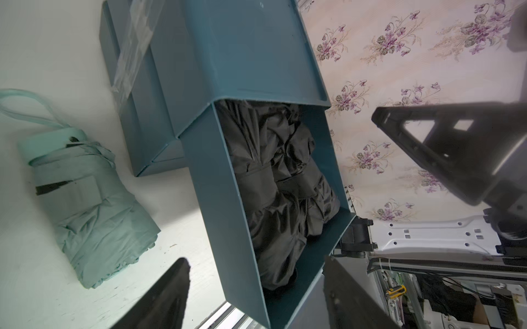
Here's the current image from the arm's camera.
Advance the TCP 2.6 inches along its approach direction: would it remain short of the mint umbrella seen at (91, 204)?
Yes.

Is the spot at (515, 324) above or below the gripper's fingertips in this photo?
Below.

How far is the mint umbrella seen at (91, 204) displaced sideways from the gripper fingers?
Left 6.8 inches.

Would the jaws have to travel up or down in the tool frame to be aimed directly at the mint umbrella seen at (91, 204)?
Down.

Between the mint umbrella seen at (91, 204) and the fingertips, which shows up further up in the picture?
The mint umbrella seen at (91, 204).

